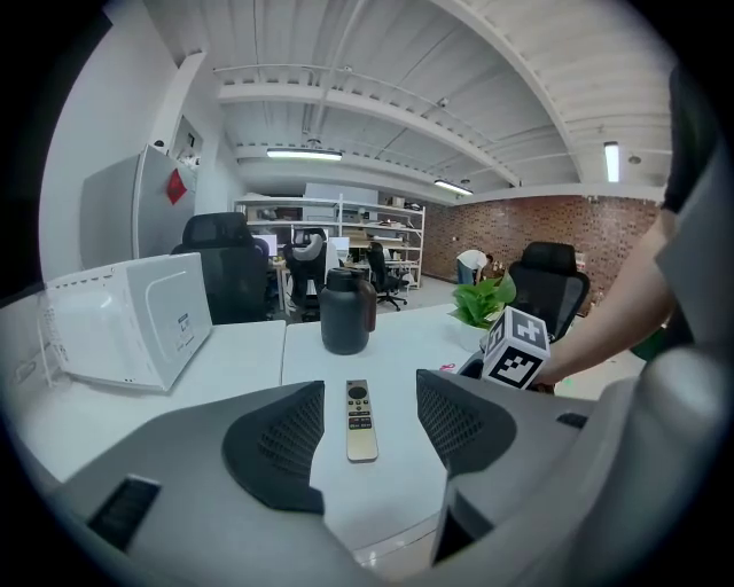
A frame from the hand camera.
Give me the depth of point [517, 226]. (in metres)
approx. 3.259 metres
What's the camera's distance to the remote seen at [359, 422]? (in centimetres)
approx. 23.2 centimetres
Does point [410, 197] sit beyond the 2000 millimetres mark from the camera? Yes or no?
yes
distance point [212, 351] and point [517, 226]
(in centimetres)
approx. 519.0 centimetres
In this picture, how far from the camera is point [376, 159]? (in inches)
approx. 119.7 inches
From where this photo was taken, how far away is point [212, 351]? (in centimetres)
approx. 35.7 centimetres
